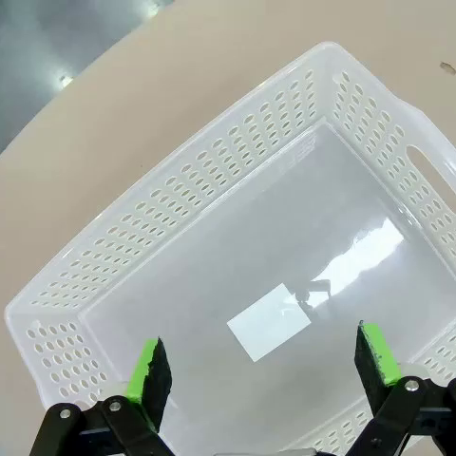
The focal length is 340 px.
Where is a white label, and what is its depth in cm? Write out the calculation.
Location: (268, 322)
Edge pixels: (240, 343), (297, 302)
Size in pixels = sqrt((297 - 240)^2 + (343 - 302)^2) = 70 px
True size ≈ 5.2 cm
Distance = focal length * true size / size in pixels = 340 * 5.2 / 70 = 25.3 cm
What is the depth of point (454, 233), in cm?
21.1
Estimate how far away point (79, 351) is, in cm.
23.5
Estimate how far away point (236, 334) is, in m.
0.246
